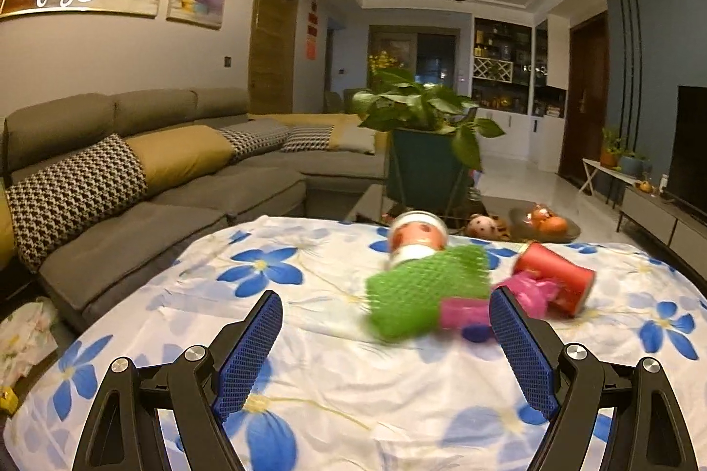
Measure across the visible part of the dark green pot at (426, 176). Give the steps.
Physical size ≈ 15.8 cm
Edge pixels: (388, 168), (468, 176)
Apparent size = √((468 - 388)² + (176 - 168)²) = 80 px
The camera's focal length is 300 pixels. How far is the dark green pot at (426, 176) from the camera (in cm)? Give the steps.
Depth = focal length · physical size / apparent size = 300 · 15.8 / 80 = 59.2 cm
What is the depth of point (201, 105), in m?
1.566
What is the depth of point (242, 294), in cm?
24.6
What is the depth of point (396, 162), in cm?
57.1
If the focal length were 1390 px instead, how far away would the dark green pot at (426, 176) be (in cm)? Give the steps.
Depth = focal length · physical size / apparent size = 1390 · 15.8 / 80 = 274.5 cm
